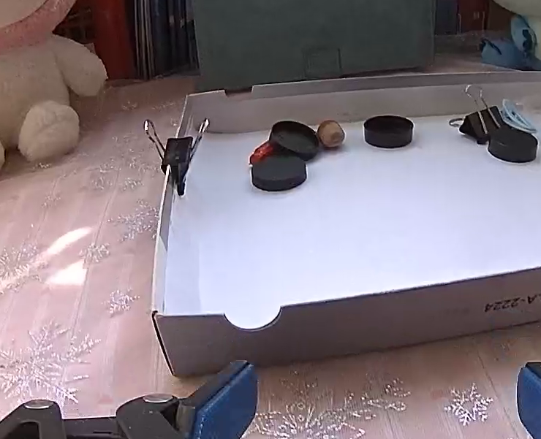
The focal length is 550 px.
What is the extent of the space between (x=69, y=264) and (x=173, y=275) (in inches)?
3.29

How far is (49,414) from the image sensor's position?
93 mm

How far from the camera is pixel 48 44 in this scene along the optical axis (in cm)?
40.6

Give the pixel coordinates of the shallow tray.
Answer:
(431, 307)

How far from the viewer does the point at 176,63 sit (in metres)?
0.534

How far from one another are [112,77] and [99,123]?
0.097 metres

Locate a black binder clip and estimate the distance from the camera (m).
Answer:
[482, 120], 0.361 m

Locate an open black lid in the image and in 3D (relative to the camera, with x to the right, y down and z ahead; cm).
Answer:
(294, 139), at (1.5, -5.2, 35.3)

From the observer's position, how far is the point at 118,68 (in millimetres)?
507

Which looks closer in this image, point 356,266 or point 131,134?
point 356,266

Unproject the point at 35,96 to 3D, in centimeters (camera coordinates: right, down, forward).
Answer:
(-19.2, -9.6, 40.2)

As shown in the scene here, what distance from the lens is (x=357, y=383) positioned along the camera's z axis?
20.8 centimetres

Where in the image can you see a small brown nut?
[330,134]

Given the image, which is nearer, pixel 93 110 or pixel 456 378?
pixel 456 378

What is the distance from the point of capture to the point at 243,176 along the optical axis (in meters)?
0.342

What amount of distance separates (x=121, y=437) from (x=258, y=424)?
11.7 cm

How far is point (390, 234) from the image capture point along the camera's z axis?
0.928ft

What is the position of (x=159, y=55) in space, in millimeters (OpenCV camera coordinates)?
(-116, -162, 524)

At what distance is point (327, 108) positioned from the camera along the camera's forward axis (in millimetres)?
396

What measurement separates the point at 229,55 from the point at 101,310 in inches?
11.11

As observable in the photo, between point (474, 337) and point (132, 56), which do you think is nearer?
point (474, 337)
